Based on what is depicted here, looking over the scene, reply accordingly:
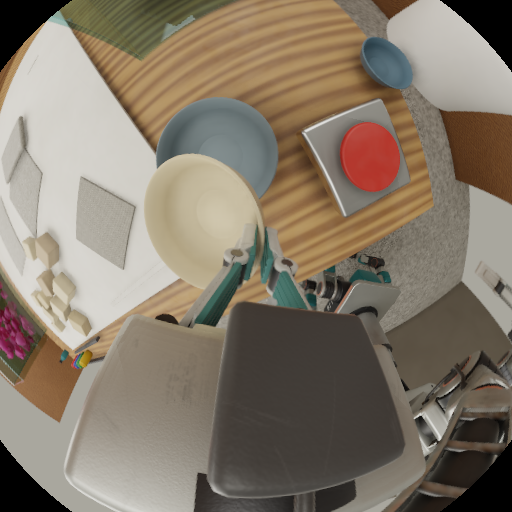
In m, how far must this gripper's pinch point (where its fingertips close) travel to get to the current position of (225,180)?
0.072

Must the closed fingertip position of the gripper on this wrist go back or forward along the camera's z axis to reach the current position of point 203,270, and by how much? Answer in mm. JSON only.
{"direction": "forward", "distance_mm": 45}

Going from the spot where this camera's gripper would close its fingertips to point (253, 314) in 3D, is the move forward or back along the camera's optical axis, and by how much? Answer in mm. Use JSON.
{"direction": "back", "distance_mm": 138}

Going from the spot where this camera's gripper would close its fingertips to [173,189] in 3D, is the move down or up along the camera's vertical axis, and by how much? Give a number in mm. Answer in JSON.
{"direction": "up", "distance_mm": 64}

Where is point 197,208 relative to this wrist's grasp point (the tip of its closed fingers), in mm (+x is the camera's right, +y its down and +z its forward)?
(-72, -45, 41)

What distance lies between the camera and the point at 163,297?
45.4cm

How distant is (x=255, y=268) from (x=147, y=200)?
13.4 cm

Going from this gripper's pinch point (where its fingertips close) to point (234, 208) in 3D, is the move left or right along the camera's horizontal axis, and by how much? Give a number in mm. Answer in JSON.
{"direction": "left", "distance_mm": 25}

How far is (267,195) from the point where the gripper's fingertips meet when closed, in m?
0.176

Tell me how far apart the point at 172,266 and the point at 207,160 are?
0.131 metres

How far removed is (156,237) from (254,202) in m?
0.133

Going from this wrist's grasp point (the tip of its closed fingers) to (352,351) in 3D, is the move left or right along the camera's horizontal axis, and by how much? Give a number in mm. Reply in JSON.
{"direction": "right", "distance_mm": 16}

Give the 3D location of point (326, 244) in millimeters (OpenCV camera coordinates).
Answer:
(143, -23, 366)

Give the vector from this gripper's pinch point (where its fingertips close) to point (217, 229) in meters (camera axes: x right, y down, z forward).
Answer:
(-0.047, -0.020, 0.045)

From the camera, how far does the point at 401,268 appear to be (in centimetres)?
129.5

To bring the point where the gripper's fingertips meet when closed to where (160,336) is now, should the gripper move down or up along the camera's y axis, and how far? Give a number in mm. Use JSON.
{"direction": "down", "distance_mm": 33}

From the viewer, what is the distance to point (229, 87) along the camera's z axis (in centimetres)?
22.1

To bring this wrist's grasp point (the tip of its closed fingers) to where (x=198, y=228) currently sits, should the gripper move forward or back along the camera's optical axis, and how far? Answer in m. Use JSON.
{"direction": "forward", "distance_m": 0.051}

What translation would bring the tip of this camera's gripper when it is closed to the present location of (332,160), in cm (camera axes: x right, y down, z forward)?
(10.2, -11.9, 4.9)

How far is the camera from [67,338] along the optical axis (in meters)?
0.714
